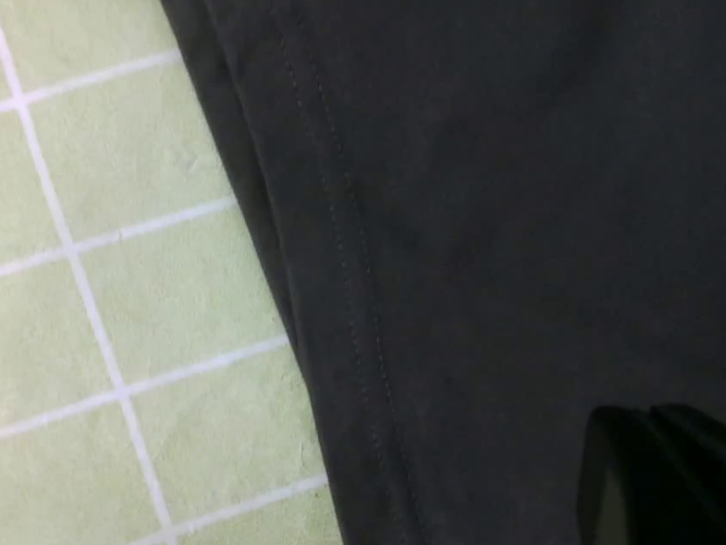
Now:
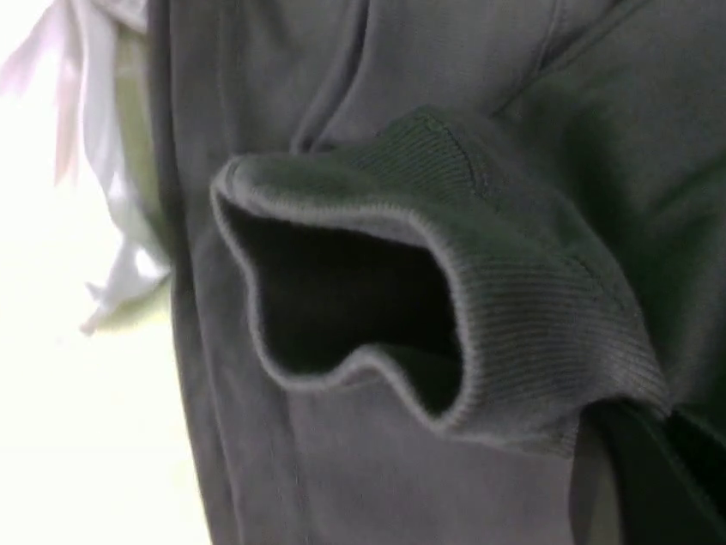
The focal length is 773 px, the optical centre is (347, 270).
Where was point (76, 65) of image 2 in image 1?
out of view
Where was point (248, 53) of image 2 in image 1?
out of view
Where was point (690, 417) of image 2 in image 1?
on the gripper
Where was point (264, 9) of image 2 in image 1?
out of view
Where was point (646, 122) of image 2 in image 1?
out of view
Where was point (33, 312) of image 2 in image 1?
out of view
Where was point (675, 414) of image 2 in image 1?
on the gripper
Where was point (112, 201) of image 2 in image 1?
out of view
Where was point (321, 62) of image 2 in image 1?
out of view
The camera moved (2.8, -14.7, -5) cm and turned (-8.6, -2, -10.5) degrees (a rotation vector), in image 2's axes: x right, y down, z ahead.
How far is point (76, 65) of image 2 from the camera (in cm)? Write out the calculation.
Match in image 1: out of view, so can't triangulate
Depth by eye ≈ 19.0 cm
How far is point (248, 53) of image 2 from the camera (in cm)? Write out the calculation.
Match in image 1: out of view, so can't triangulate
Depth by eye ≈ 21.2 cm
